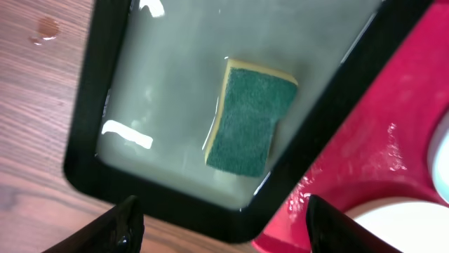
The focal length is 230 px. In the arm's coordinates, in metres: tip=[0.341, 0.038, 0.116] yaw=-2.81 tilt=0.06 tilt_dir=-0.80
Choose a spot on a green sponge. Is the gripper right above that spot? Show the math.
Green sponge: pixel (250, 120)
Where the gripper would land: (226, 122)
Gap right in the image ≈ 0.018 m
Gap up in the image ≈ 0.003 m
Image right, in the arm's axes = (cos(yaw), sin(yaw)) = (cos(-2.81), sin(-2.81)) = (-0.946, -0.326)
Image up, in the arm's axes = (-sin(yaw), cos(yaw)) = (0.326, -0.946)
Move = gap right × image right + gap up × image up = 0.018 × (-0.946, -0.326) + 0.003 × (0.326, -0.946) = (-0.016, -0.009) m
Target = tip + move = (0.341, 0.038) + (-0.016, -0.009) = (0.325, 0.029) m
Length of the move = √((-0.016)² + (-0.009)²) = 0.018 m
Lined up (within 0.02 m)? 0.018 < 0.02, so yes
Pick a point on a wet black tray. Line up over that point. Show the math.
Wet black tray: pixel (92, 126)
Where the gripper would land: (226, 122)
Gap right in the image ≈ -0.119 m
Gap up in the image ≈ -0.012 m
Image right, in the arm's axes = (cos(yaw), sin(yaw)) = (cos(-2.81), sin(-2.81)) = (-0.946, -0.326)
Image up, in the arm's axes = (-sin(yaw), cos(yaw)) = (0.326, -0.946)
Move = gap right × image right + gap up × image up = -0.119 × (-0.946, -0.326) + (-0.012) × (0.326, -0.946) = (0.109, 0.050) m
Target = tip + move = (0.341, 0.038) + (0.109, 0.050) = (0.450, 0.088) m
Length of the move = √(0.109² + 0.050²) = 0.120 m
Lined up before moving (within 0.02 m)? 0.120 ≥ 0.02, so no
